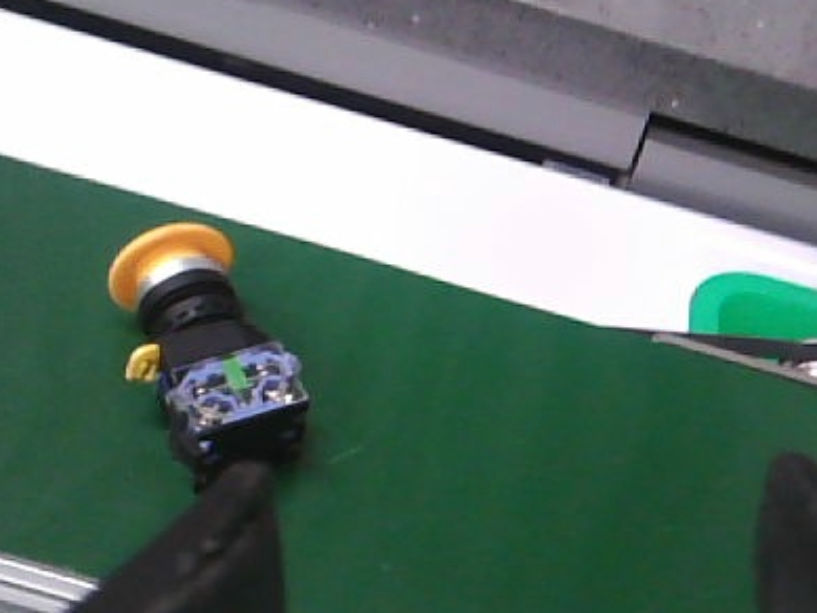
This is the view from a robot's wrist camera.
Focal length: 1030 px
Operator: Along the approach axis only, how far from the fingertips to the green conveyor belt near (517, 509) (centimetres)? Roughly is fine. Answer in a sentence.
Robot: Looking down the gripper's axis, the fingertips are behind the green conveyor belt near (517, 509) by 17 centimetres.
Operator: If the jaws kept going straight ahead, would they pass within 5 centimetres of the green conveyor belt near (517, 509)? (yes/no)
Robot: no
